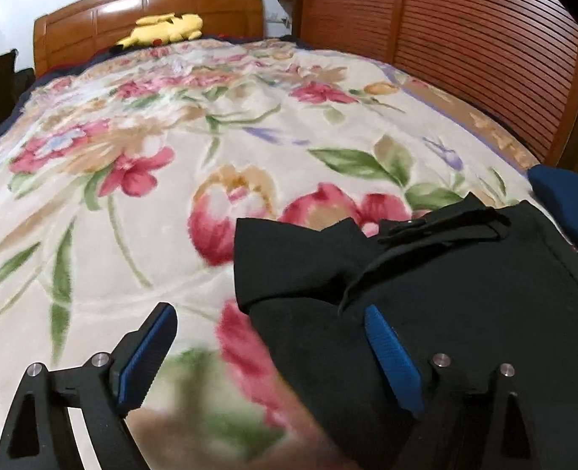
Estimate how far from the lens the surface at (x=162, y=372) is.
Approximately 11.8cm
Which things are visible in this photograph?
The view includes a floral cloth covering, a black garment, brown wooden furniture, a small yellow object, a dark blue item at the right edge and the gripper's fingers.
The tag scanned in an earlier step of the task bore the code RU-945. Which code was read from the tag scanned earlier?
RU-945
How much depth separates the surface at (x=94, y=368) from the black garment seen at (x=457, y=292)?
Approximately 9.5cm
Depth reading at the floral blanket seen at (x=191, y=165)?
Approximately 25.8cm
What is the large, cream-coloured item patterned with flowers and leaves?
It is a floral cloth covering, such as a bedspread.
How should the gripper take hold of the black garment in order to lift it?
Pinch a raised fold gently.
